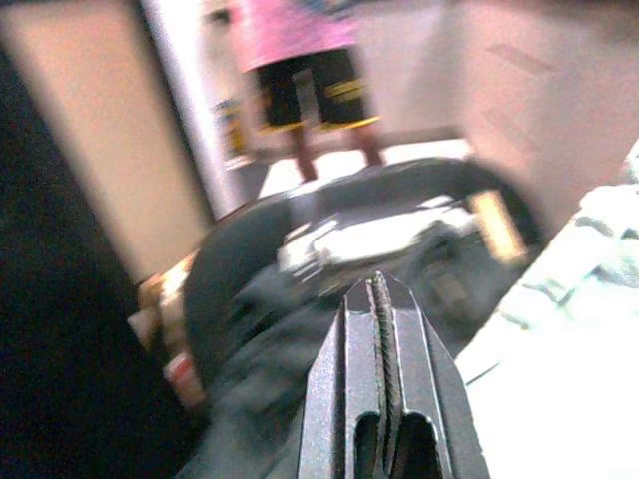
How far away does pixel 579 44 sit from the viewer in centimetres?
96.9

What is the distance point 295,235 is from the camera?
14.48 inches

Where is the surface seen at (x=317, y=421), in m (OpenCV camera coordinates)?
(-0.001, 0.031, 0.068)

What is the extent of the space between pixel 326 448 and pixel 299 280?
25.8 cm

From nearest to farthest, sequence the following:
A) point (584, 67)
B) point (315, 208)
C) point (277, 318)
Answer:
point (277, 318) < point (315, 208) < point (584, 67)

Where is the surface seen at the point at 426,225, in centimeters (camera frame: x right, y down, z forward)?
(9.0, -1.3, 35.9)

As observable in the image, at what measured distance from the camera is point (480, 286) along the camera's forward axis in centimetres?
31.3

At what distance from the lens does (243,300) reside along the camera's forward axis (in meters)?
0.339

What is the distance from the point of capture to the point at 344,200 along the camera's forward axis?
38.8cm

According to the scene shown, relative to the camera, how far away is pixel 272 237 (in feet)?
1.287

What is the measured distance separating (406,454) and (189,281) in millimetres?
356

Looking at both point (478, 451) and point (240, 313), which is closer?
point (478, 451)

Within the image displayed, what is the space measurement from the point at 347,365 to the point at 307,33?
1.156 metres

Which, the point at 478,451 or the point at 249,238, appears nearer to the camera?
the point at 478,451

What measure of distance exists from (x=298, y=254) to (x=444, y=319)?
12.9 cm

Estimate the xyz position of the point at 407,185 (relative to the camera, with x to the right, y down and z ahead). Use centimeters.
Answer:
(8.2, -5.4, 40.1)

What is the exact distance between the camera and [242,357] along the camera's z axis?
28.1cm

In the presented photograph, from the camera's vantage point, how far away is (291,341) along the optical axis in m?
0.285

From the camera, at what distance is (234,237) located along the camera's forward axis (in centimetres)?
39.4

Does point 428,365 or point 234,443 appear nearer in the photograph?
point 428,365

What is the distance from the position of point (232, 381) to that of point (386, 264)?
0.150 metres

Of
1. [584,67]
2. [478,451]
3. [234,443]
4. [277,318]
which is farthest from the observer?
[584,67]

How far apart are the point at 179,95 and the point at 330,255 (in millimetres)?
756
